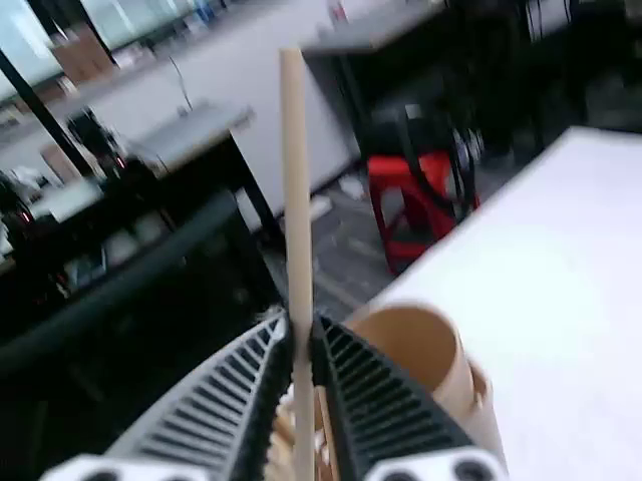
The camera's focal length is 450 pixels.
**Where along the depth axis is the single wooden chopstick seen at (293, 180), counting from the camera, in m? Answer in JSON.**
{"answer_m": 0.117}

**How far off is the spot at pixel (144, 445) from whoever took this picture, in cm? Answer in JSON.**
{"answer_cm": 8.2}

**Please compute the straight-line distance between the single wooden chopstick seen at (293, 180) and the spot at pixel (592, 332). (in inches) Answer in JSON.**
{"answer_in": 15.4}

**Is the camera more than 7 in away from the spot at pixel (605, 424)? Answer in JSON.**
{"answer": true}

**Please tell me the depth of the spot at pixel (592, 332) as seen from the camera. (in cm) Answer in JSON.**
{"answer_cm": 40.4}

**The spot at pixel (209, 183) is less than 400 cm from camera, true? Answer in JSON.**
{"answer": true}

